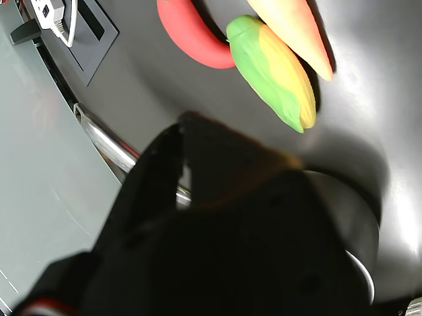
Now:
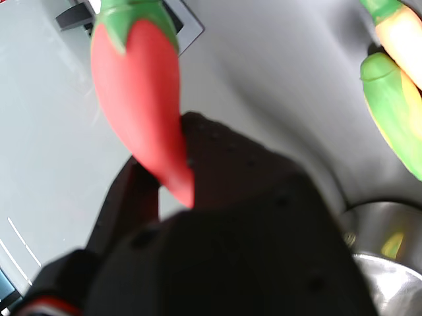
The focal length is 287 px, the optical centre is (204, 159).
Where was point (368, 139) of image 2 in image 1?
[257, 104]
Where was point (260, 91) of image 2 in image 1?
[163, 78]
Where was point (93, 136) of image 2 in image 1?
[40, 137]
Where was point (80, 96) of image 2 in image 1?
[29, 102]
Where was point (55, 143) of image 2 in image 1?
[8, 144]
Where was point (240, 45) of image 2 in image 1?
[144, 40]
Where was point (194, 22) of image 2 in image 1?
[111, 27]
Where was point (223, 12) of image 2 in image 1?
[131, 15]
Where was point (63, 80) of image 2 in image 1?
[16, 88]
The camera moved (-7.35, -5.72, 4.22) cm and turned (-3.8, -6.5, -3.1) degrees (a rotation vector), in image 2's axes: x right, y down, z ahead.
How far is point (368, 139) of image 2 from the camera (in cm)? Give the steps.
Same point in image 1: (257, 104)
Lens distortion: too large to triangulate
Estimated depth ≈ 25.7 cm
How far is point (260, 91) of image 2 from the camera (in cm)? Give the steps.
Same point in image 1: (163, 78)
Lens distortion: too large to triangulate
Estimated depth ≈ 32.8 cm
